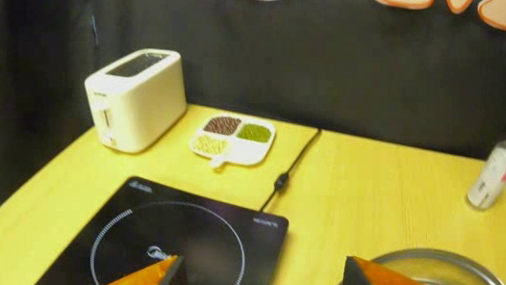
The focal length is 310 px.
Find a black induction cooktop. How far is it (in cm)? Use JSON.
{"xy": [214, 265], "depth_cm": 33.5}
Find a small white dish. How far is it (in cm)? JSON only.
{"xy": [233, 139], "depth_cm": 63.4}
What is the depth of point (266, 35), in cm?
57.6
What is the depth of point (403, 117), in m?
0.583
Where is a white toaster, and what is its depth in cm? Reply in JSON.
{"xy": [135, 99], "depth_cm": 52.4}
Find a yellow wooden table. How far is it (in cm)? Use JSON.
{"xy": [380, 183], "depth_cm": 53.9}
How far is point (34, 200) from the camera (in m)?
0.433
